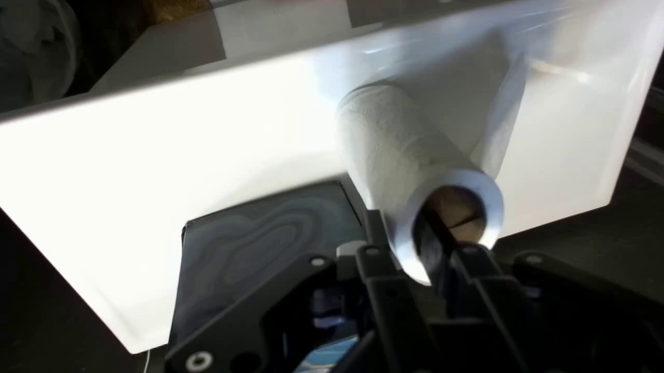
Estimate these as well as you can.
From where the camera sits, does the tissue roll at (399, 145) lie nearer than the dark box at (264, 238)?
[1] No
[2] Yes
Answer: 2
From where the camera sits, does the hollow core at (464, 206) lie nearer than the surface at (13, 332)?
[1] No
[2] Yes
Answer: 2
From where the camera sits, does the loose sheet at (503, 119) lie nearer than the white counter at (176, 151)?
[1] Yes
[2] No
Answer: 2
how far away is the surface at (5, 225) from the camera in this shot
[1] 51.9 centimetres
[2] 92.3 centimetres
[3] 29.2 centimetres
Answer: 1
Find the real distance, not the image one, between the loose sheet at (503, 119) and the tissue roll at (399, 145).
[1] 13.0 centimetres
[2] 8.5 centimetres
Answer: 1
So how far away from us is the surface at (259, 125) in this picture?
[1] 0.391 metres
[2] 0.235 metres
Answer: 2
